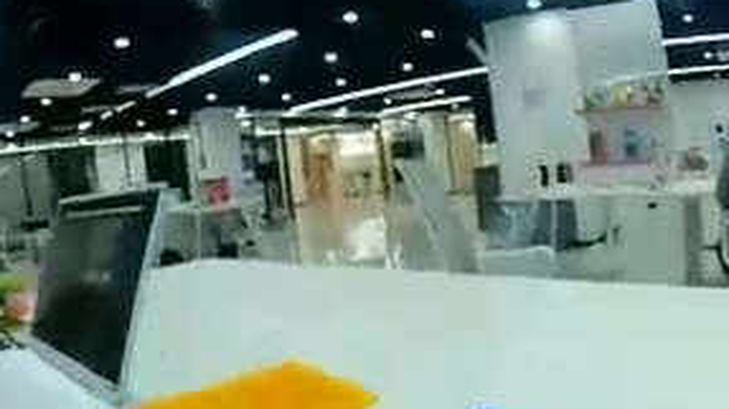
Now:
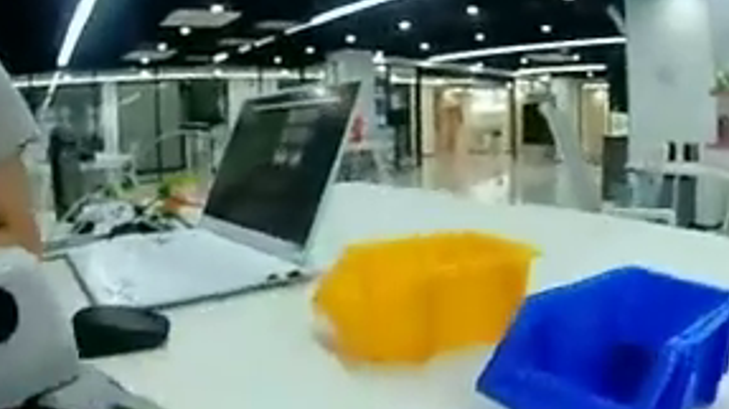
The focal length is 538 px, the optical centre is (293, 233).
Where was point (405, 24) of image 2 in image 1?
[264, 77]
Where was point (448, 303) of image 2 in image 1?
out of view
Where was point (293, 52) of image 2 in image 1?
[156, 114]
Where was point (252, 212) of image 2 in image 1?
[69, 338]
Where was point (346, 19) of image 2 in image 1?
[205, 77]
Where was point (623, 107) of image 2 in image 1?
[491, 137]
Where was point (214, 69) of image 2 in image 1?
[79, 138]
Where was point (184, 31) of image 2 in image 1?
[45, 102]
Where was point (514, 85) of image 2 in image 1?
[380, 125]
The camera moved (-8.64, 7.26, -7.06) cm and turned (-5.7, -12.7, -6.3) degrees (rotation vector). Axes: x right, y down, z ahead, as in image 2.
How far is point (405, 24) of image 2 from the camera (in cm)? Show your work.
Same point in image 1: (264, 77)
Lens distortion: too large to triangulate
Depth by eye ~ 501.0 cm
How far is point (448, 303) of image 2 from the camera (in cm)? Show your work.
Same point in image 1: out of view, so can't triangulate
Depth by eye ~ 40.1 cm
